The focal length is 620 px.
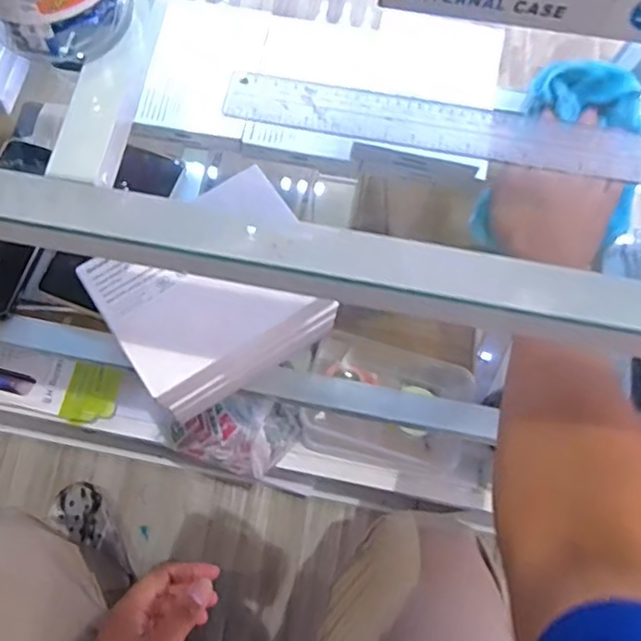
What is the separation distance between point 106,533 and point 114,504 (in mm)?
64

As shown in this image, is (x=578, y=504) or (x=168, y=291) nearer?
(x=578, y=504)

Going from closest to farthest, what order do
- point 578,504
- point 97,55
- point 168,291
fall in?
point 97,55 → point 578,504 → point 168,291

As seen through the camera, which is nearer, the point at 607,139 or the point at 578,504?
the point at 607,139

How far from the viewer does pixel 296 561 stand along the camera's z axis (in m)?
0.975

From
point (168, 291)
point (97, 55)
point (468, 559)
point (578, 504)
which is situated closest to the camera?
point (97, 55)

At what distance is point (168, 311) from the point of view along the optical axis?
15.94 inches

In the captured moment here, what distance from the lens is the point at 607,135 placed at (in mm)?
311

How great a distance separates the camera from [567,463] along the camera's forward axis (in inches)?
14.34

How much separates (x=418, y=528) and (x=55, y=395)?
0.424 m

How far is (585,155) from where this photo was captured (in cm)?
30.6

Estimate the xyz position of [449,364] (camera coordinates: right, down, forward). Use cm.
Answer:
(14.0, 5.2, 73.9)

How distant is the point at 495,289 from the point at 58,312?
54.3 cm

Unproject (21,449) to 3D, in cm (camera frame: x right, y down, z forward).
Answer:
(-50.7, 21.8, 98.3)

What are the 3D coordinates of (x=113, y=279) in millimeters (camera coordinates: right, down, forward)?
(-142, -27, 407)

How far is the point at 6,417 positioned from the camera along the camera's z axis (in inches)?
37.85

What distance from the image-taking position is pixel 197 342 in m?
0.399

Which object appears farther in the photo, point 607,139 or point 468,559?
point 468,559

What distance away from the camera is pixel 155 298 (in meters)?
0.407

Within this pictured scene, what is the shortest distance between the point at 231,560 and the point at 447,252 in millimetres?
812

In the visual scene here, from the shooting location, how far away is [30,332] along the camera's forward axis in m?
0.498

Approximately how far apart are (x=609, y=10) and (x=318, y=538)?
844 millimetres

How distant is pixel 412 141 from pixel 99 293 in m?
0.225
